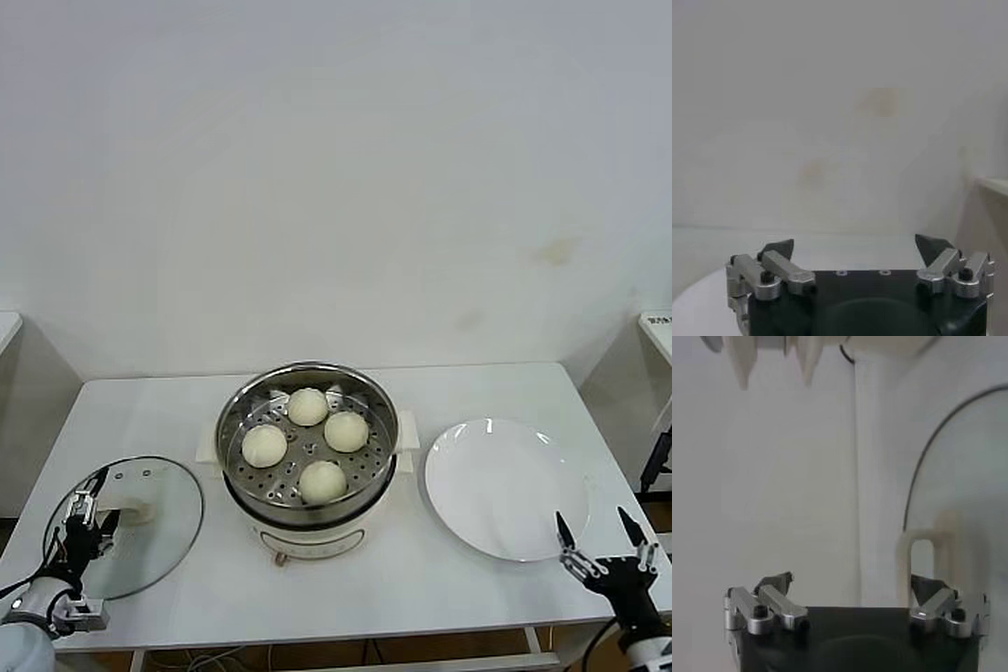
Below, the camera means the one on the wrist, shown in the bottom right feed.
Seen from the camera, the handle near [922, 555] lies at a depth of 34 cm.
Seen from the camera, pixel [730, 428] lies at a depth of 57 cm.
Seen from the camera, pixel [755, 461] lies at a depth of 58 cm.
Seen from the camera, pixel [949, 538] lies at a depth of 29 cm.
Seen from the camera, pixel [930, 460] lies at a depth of 32 cm.
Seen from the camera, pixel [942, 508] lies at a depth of 30 cm.
